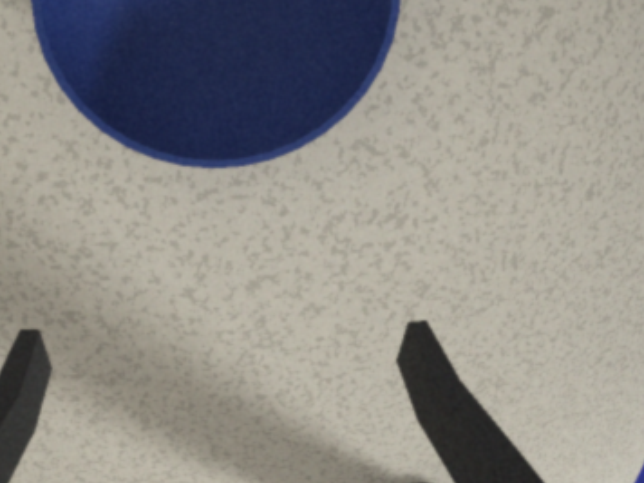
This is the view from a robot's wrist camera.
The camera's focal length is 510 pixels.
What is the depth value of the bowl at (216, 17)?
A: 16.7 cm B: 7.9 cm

A

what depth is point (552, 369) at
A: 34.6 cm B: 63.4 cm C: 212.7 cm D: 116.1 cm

A

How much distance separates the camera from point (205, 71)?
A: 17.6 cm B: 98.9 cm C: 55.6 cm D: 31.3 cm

A

